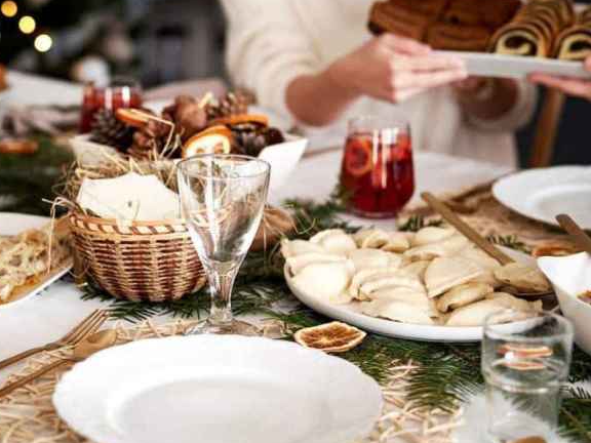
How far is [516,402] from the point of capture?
807 millimetres

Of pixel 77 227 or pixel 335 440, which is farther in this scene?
pixel 77 227

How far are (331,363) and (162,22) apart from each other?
5.03 metres

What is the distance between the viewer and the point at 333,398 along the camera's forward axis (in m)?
0.82

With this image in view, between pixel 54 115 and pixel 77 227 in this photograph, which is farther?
pixel 54 115

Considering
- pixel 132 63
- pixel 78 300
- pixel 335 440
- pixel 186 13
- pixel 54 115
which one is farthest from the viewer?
pixel 186 13

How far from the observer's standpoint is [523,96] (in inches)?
91.8

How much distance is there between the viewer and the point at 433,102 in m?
2.49

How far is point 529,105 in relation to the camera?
7.74 ft

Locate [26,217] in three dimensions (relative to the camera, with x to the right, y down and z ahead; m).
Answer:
(-0.35, 0.00, 1.31)

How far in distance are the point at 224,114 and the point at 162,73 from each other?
4.41 metres

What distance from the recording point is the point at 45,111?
77.9 inches

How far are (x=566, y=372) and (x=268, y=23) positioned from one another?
1788mm

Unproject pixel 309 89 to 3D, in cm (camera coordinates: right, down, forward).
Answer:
(3, -28, 218)

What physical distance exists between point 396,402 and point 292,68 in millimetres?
1585

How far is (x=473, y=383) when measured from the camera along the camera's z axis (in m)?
0.91

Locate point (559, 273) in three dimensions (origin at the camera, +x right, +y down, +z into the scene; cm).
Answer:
(25, 5, 99)

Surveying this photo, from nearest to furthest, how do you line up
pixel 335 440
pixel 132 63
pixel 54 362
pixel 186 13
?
pixel 335 440
pixel 54 362
pixel 132 63
pixel 186 13

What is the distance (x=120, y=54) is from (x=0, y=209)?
2981 mm

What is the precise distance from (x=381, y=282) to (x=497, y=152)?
158 cm

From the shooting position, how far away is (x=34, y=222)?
1.30 meters

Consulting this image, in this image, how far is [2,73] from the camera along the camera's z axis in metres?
2.20

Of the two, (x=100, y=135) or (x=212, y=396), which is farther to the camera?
(x=100, y=135)
